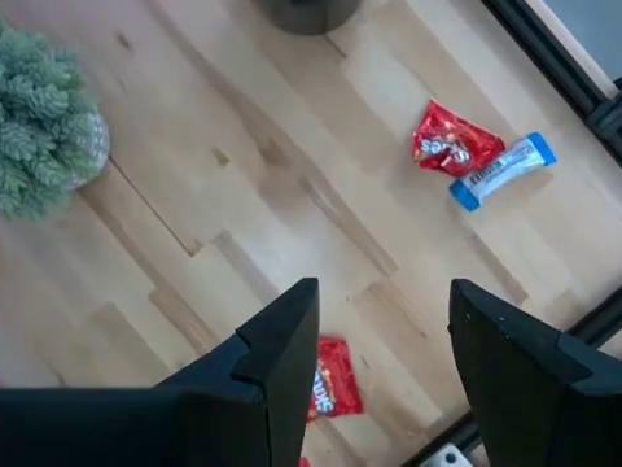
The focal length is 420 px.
The camera depth at the red candy near x=455, y=148 is 0.372 m.
The red candy near x=455, y=148 lies to the gripper's right.
